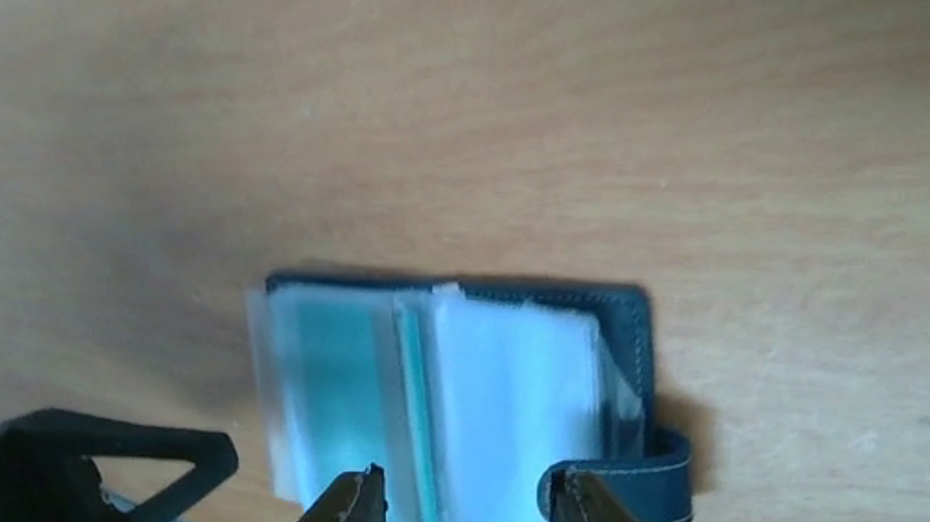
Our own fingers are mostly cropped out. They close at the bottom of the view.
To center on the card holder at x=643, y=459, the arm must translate right.
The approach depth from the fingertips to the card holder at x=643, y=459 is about 8 cm.
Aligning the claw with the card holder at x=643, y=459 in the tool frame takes 5 cm to the right and 7 cm down.
